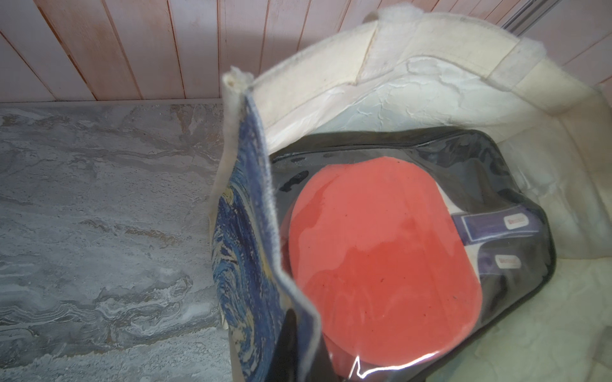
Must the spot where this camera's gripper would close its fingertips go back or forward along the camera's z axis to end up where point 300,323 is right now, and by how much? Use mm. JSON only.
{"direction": "back", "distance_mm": 17}

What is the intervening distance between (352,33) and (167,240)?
0.32 metres

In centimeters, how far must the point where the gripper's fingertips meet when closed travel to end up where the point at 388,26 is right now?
14.2

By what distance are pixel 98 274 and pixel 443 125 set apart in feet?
1.40

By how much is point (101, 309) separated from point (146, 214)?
11.7cm

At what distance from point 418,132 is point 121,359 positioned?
1.305 feet

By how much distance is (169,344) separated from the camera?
26.4 cm

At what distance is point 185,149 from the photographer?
358mm

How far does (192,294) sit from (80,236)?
158 millimetres

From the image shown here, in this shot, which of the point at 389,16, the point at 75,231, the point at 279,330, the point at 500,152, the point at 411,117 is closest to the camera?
the point at 279,330

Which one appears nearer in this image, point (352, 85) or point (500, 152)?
point (352, 85)

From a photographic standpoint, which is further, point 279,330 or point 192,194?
point 192,194

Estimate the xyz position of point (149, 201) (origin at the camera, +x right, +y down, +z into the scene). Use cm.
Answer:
(-22.2, 0.8, 31.5)

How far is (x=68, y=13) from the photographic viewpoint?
0.26 metres

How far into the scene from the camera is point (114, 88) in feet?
1.16

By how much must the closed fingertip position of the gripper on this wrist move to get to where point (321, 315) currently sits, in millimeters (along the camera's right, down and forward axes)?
(13, 20, 39)

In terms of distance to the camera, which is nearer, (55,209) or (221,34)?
(55,209)

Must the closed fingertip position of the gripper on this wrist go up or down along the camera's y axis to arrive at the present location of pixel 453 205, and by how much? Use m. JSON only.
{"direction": "up", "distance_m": 0.043}

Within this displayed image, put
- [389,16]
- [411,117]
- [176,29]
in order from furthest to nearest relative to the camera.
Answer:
[176,29] > [411,117] > [389,16]

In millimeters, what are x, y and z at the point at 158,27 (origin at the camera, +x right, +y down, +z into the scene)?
(-199, -221, 301)

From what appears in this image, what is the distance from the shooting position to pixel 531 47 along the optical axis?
0.481 feet

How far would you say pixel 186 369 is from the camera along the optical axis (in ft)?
0.85

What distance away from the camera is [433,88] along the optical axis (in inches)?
6.78

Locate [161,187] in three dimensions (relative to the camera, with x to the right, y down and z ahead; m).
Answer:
(-0.212, -0.011, 0.325)

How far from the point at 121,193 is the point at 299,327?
0.35 meters

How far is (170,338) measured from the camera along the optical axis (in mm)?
267

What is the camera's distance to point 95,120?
33.1 cm
